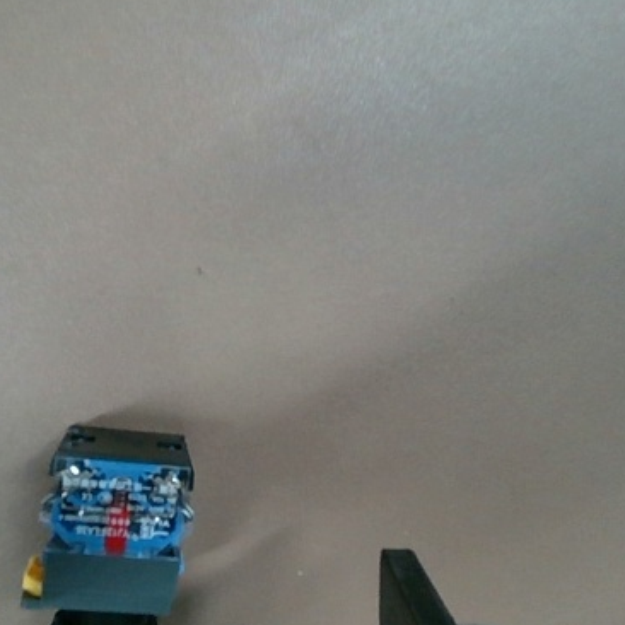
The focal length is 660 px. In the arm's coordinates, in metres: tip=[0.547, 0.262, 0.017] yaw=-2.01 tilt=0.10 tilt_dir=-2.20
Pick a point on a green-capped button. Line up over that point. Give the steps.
Green-capped button: at (115, 525)
Going straight down, the gripper lands at: (189, 565)
Offset right in the image ≈ -0.019 m
Offset up in the image ≈ 0.011 m
Image right, in the arm's axes = (cos(yaw), sin(yaw)) = (cos(-2.01), sin(-2.01)) = (-0.425, -0.905)
Image up, in the arm's axes = (-sin(yaw), cos(yaw)) = (0.905, -0.425)
Move = offset right * image right + offset up * image up = -0.019 * (-0.425, -0.905) + 0.011 * (0.905, -0.425) = (0.018, 0.013) m
New position = tip + move = (0.547, 0.262) + (0.018, 0.013) = (0.565, 0.275) m
Length of the move = sqrt(0.018^2 + 0.013^2) = 0.022 m
Lined up before moving (within 0.02 m)? 0.022 >= 0.02, so no
